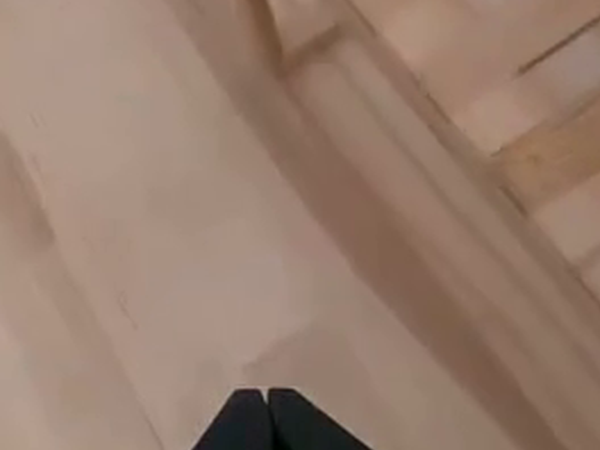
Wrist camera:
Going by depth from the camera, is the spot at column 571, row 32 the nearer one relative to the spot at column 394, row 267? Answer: Yes.
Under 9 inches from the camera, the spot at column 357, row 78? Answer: No.
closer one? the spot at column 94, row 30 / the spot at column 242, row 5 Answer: The spot at column 242, row 5.
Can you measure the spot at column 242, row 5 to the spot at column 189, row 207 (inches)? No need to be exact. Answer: 4 inches.
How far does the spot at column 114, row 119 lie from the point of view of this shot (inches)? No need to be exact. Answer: 15 inches.
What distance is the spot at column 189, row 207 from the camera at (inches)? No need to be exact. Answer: 14 inches.
